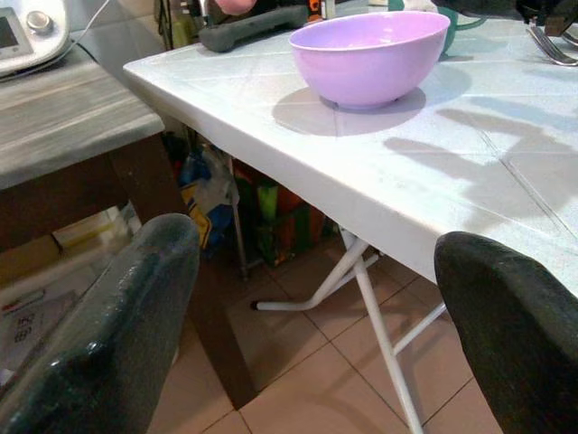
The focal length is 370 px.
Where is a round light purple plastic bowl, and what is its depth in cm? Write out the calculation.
Location: (364, 61)
Edges: (299, 71), (441, 50)
Size in pixels = √((441 − 299)² + (71 − 50)²) = 144 px
Real size ≈ 12.4 cm
Distance from the camera = focal length × real size / size in pixels = 370 × 12.4 / 144 = 31.9 cm
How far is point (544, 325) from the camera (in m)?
0.060
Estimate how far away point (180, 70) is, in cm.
57.3
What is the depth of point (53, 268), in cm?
89.1
